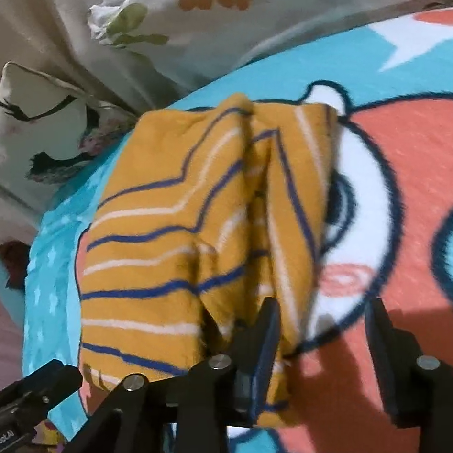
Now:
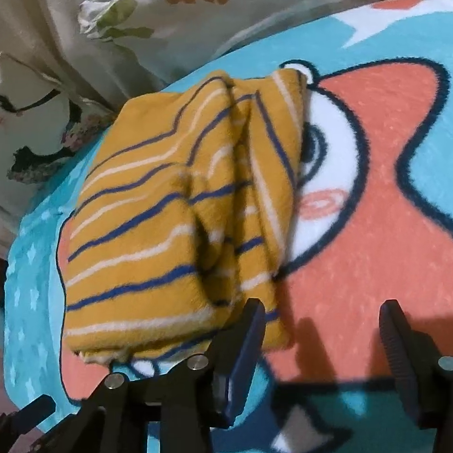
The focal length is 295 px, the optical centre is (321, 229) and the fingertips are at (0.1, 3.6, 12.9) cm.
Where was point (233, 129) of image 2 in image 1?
[247, 184]
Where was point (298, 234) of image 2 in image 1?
[317, 310]
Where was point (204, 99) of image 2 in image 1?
[216, 141]
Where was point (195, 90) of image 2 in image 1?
[211, 122]
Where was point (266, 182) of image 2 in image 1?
[284, 253]
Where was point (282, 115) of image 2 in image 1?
[305, 168]
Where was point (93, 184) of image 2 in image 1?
[104, 221]
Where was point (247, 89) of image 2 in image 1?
[267, 123]
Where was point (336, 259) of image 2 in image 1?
[356, 345]
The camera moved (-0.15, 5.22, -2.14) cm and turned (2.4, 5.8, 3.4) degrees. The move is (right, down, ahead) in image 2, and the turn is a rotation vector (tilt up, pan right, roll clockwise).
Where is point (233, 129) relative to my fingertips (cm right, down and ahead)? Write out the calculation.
Match in image 1: (247, 184)
Lens distortion: too large to triangulate
Depth ≈ 19.1 cm
Right of the camera ≈ -6.2 cm
Down from the camera ≈ -7.0 cm
From the fingertips = (right, down, depth) - fingertips = (-6.2, -7.0, 19.1) - (0.1, 3.6, 12.9) = (-6.3, -10.6, 6.2) cm
If I closed now, would that point be between the fingertips? no
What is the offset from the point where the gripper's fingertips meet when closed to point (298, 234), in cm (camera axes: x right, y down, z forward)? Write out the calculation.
Match in image 1: (317, 310)
Lens distortion: small
Corrected for the turn = (317, 310) rotated by (-2.4, -5.8, -3.4) degrees = (292, 325)
Parallax in y = 325 - 234 = 91 px
Pixels from centre = 325 - 229 = 96 px
Depth = (focal length × move down - pixels from centre × move ahead) / parallax = (295 × 5.22 - 96 × (-2.14)) / 91 = (1539.9 - (-205.44)) / 91 = 1745.34 / 91 = 19.2 cm
Right of the camera = (x - centre x) × depth / focal length = (298 - 321) × 19.2 / 295 = -1.5 cm
Down from the camera = (y - centre y) × depth / focal length = (234 - 229) × 19.2 / 295 = 0.3 cm
From the fingertips = (right, down, depth) - fingertips = (-1.5, 0.3, 19.2) - (0.1, 3.6, 12.9) = (-1.6, -3.3, 6.3) cm
If I closed now, would that point be between the fingertips? no
